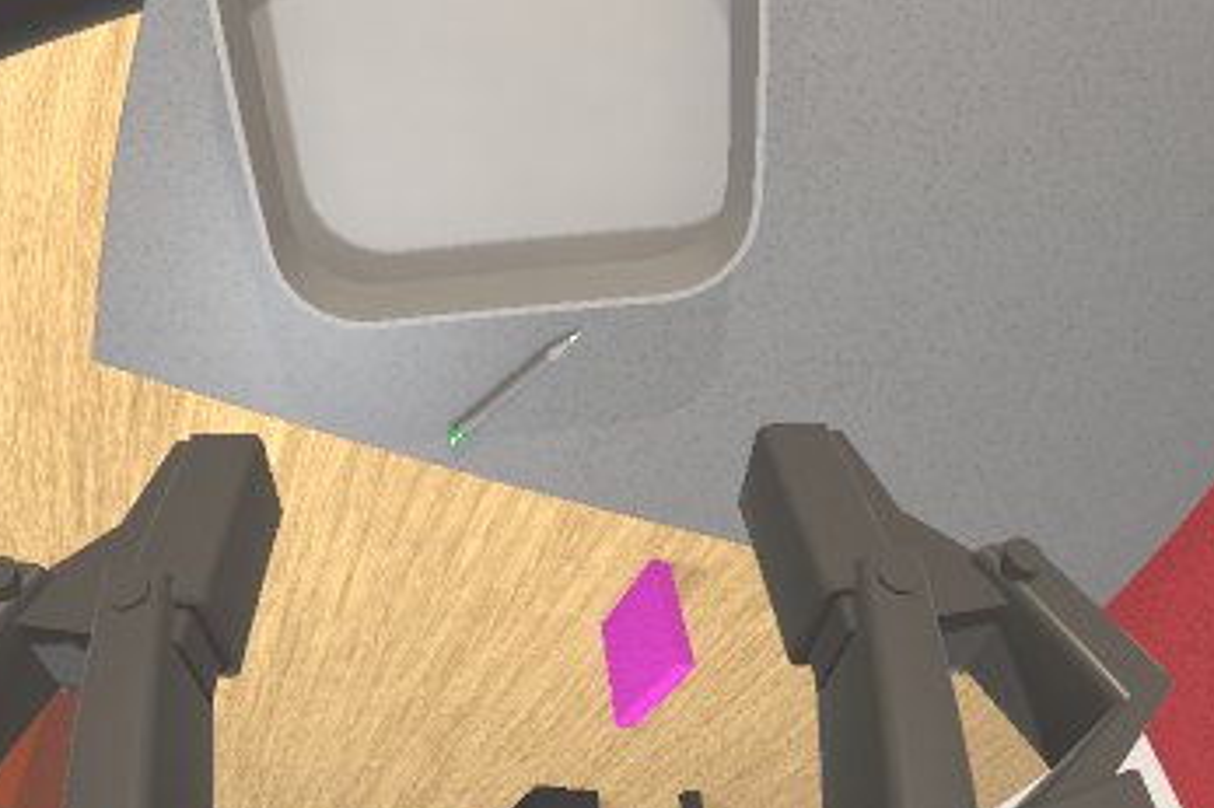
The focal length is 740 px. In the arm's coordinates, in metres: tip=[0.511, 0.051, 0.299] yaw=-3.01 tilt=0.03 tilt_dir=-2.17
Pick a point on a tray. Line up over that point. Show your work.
Tray: at (495, 47)
Going straight down, the gripper lands at: (486, 63)
Gap right in the image ≈ 0.004 m
Gap up in the image ≈ 0.008 m
Image right, in the arm's axes = (cos(yaw), sin(yaw)) = (cos(-3.01), sin(-3.01)) = (-0.991, -0.131)
Image up, in the arm's axes = (-sin(yaw), cos(yaw)) = (0.131, -0.991)
Move = gap right × image right + gap up × image up = 0.004 × (-0.991, -0.131) + 0.008 × (0.131, -0.991) = (-0.003, -0.008) m
Goal = tip + move = (0.511, 0.051) + (-0.003, -0.008) = (0.508, 0.043) m
Length of the move = √((-0.003)² + (-0.008)²) = 0.009 m
Lined up before the move (within 0.02 m)? 0.009 < 0.02, so yes
